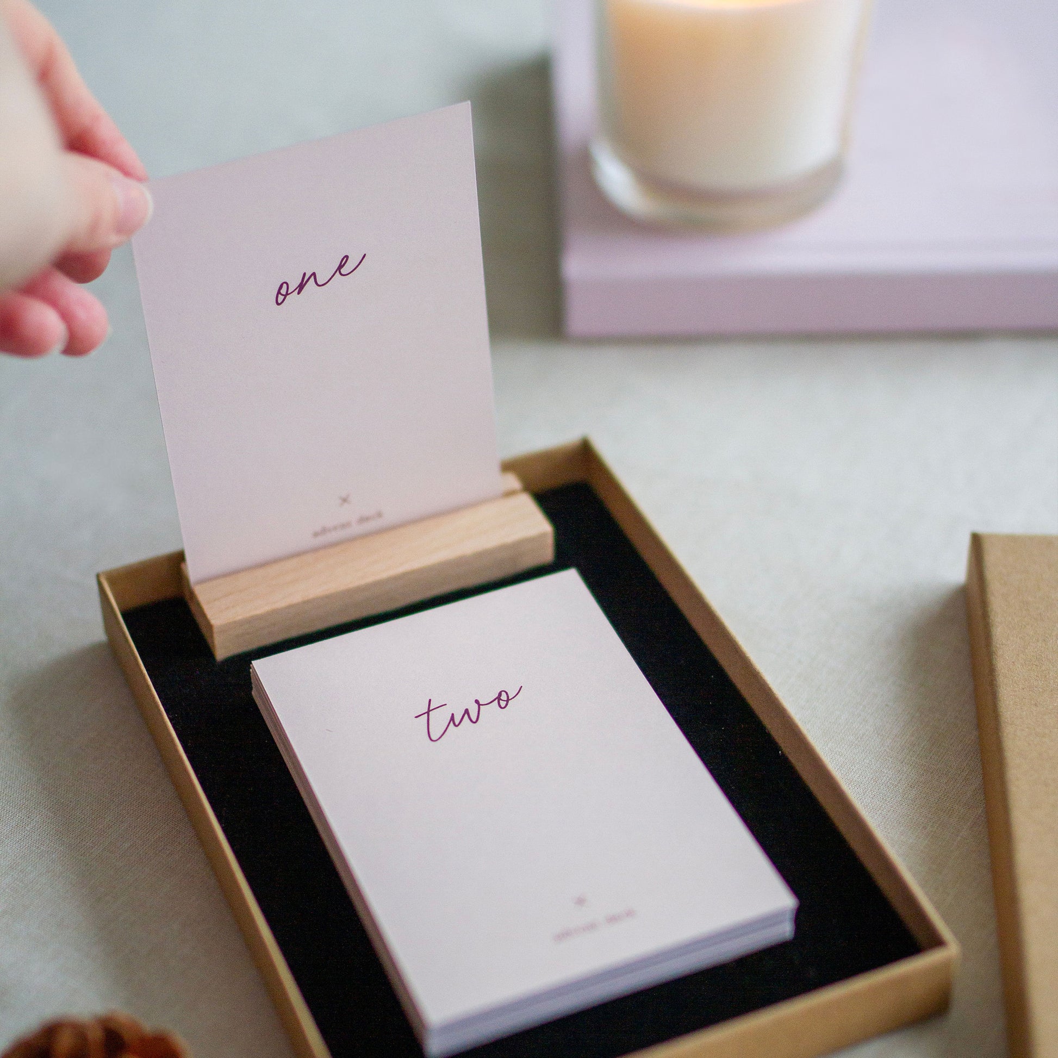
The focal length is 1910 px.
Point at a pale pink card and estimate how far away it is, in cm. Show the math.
Location: (319, 341)
Edge pixels: (273, 556), (366, 129)
Apparent size = √((366 − 273)² + (556 − 129)²) = 437 px
Physical size ≈ 9.1 cm
Distance from the camera = focal length × physical size ÷ apparent size = 1910 × 9.1 ÷ 437 = 39.8 cm
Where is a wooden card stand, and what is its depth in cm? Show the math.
Location: (372, 571)
Edge pixels: (197, 619), (549, 524)
Apparent size = √((549 − 197)² + (619 − 524)²) = 365 px
Physical size ≈ 8.0 cm
Distance from the camera = focal length × physical size ÷ apparent size = 1910 × 8.0 ÷ 365 = 41.9 cm
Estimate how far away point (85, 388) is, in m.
0.507
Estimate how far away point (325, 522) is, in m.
0.419
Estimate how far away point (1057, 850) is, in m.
0.362
